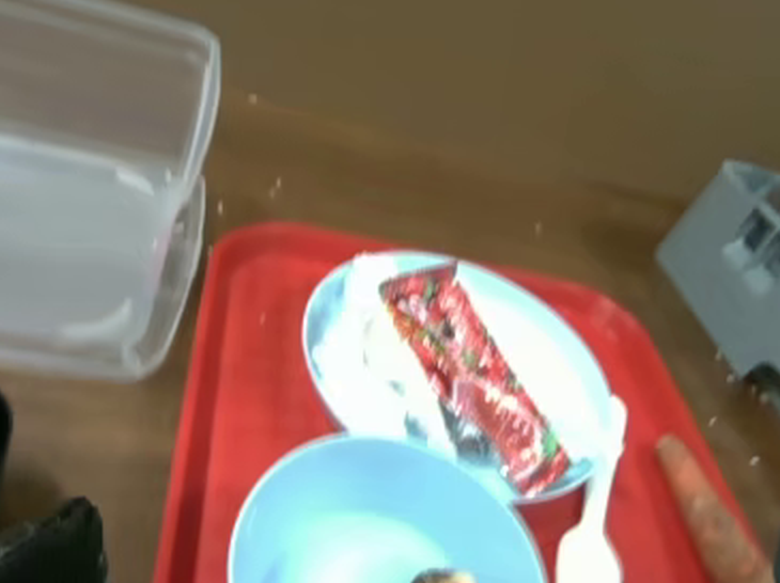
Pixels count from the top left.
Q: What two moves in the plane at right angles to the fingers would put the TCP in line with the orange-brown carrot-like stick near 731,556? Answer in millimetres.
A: 144 millimeters to the right; 202 millimeters down
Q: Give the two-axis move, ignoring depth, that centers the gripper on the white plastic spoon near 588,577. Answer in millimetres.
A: 67 millimeters to the right; 192 millimeters down
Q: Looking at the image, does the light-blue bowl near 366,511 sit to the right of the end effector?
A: No
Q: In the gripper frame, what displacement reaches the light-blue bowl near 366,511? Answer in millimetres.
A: 35 millimeters to the left; 150 millimeters down; 160 millimeters forward
